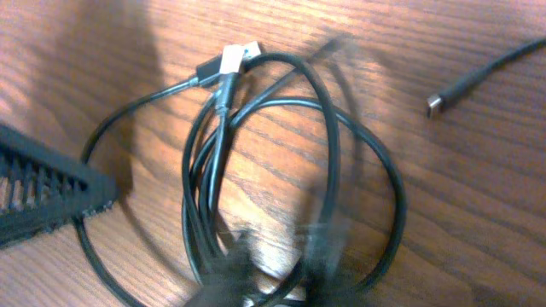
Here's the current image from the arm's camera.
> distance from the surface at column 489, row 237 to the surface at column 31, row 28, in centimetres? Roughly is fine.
The distance is about 34 cm.
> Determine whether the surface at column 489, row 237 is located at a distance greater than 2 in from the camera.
Yep.
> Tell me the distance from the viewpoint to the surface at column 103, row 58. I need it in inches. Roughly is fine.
It's roughly 8 in from the lens.
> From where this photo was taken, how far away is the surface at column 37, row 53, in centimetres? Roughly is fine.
The depth is 21 cm.
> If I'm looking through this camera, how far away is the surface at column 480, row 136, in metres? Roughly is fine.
I'd estimate 0.12 m.
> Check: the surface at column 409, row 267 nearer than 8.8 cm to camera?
Nope.
